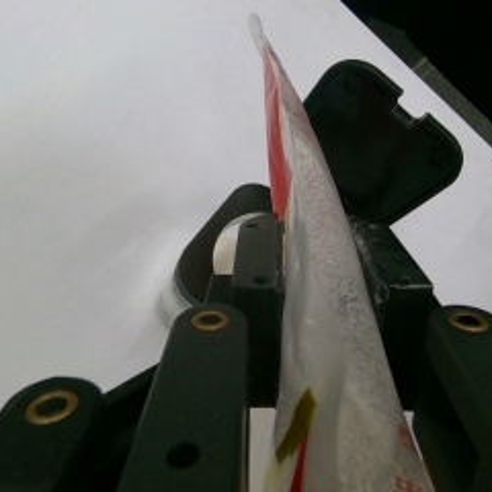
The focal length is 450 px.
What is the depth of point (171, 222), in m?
0.30
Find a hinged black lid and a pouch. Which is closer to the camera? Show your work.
Hinged black lid: at (386, 144), depth ≈ 19.5 cm
Pouch: at (324, 277), depth ≈ 8.6 cm
Comparison: 8.6 < 19.5
Closer to the camera: pouch
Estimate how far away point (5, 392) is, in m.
0.23
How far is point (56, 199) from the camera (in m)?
0.28
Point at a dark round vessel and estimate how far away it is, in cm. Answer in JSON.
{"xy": [206, 257], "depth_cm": 21.1}
